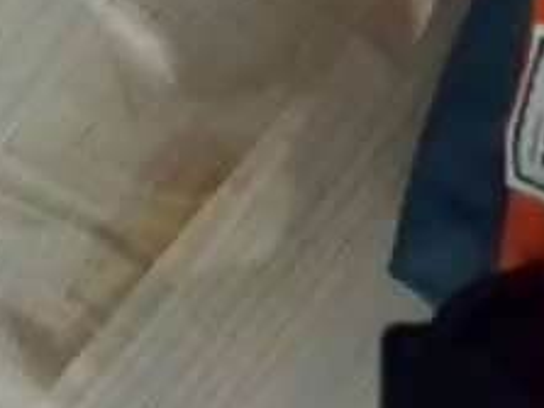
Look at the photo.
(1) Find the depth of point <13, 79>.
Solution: Close to 20.8 centimetres.
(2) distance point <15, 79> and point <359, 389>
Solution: My estimate is 12.6 centimetres.
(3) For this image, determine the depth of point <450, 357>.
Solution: I'd say 15.1 centimetres.
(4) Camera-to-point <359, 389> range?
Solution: About 25.6 centimetres.
